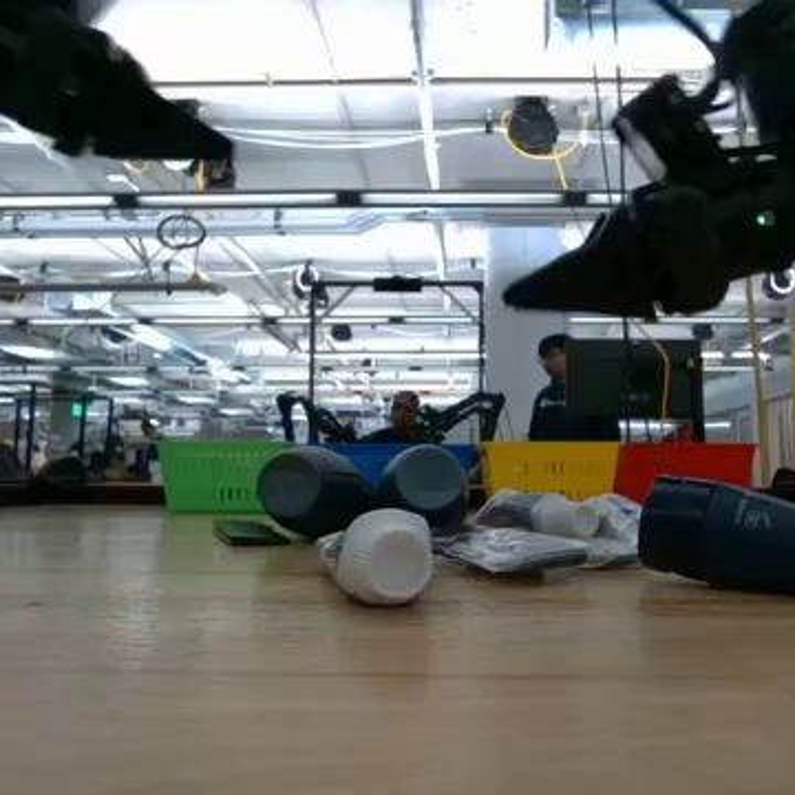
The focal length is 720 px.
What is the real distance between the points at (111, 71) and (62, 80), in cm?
5.7
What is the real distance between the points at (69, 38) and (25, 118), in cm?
4.1
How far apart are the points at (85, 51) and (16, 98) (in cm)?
6.5
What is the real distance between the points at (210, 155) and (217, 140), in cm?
1.0
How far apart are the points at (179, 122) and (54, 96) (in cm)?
8.8
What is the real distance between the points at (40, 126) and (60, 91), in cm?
1.9
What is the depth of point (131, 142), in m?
0.402
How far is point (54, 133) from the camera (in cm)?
33.4
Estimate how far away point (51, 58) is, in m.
0.325
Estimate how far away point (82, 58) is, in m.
0.374
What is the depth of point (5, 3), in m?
0.371
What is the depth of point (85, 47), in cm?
37.3
